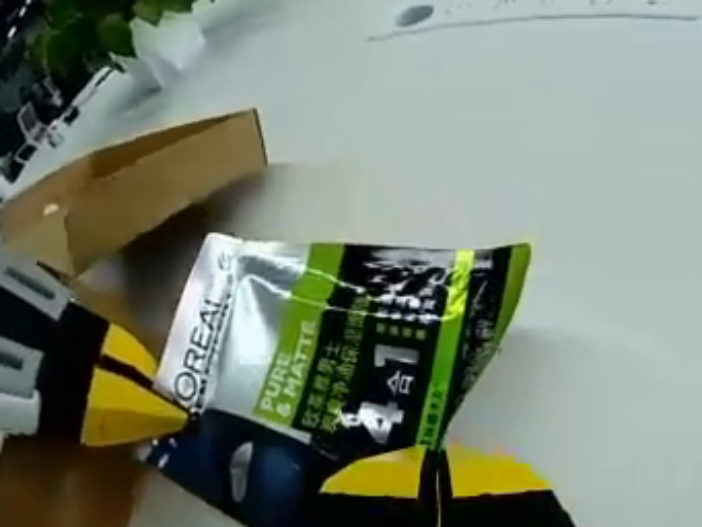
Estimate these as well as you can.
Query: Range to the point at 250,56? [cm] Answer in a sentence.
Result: From the viewpoint of this photo, the point at 250,56 is 49.2 centimeters away.
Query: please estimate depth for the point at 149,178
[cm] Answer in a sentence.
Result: Seen from the camera, the point at 149,178 lies at a depth of 21.1 centimeters.
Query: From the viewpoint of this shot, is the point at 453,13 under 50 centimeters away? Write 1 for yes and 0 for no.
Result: 1
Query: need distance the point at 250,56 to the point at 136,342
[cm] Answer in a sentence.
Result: The distance of the point at 250,56 from the point at 136,342 is about 43.3 centimeters.
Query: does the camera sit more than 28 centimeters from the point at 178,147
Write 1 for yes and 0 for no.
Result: 0
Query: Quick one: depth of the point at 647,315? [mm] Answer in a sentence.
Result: The point at 647,315 appears at a camera distance of 136 millimeters.
